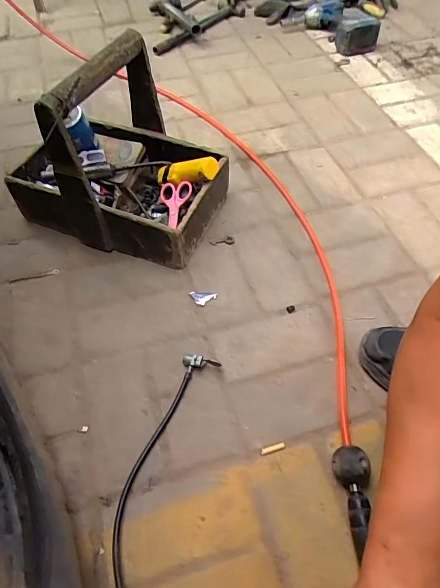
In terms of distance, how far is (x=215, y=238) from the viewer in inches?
30.77

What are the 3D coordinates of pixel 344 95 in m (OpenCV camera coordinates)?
(0.320, -0.507, 1.046)

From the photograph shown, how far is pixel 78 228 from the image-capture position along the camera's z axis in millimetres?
744

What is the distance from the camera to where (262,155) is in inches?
37.19

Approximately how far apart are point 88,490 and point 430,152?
0.94 meters

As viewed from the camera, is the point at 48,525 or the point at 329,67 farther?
the point at 329,67

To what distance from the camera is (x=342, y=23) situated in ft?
3.69

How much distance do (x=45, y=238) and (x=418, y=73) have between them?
3.347 feet

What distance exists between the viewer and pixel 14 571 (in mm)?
359

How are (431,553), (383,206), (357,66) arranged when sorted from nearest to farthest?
(431,553)
(383,206)
(357,66)

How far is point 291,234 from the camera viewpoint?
0.78m

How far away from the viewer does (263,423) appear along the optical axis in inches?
22.49

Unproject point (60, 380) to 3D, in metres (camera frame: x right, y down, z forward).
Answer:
(-0.238, 0.128, 0.608)

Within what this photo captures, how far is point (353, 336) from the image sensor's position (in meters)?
0.65

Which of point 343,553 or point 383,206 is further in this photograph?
point 383,206

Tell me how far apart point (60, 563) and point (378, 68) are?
4.060ft

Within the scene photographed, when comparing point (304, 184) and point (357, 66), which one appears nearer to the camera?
point (304, 184)

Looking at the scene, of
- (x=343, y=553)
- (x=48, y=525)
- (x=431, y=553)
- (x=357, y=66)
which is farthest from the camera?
(x=357, y=66)

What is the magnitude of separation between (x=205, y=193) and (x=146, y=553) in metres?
0.54

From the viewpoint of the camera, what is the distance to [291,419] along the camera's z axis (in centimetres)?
57.5

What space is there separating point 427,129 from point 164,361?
805mm

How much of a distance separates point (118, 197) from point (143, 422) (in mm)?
427

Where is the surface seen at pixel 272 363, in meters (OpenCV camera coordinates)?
(0.081, 0.107, 0.628)
